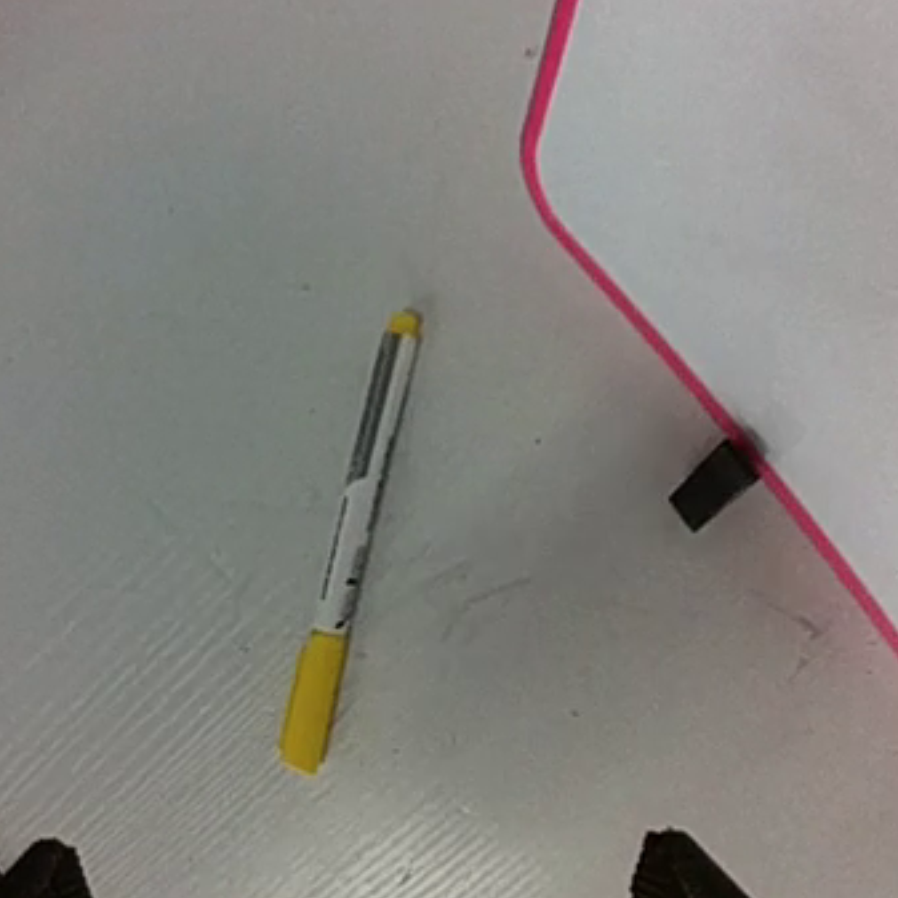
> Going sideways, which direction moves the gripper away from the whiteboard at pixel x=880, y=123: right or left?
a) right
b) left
b
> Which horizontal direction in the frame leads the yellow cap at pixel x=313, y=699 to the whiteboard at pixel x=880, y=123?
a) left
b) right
b
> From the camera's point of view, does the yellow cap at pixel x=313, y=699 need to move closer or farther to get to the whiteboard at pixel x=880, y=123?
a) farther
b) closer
b
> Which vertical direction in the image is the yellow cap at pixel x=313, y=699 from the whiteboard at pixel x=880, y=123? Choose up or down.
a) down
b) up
a
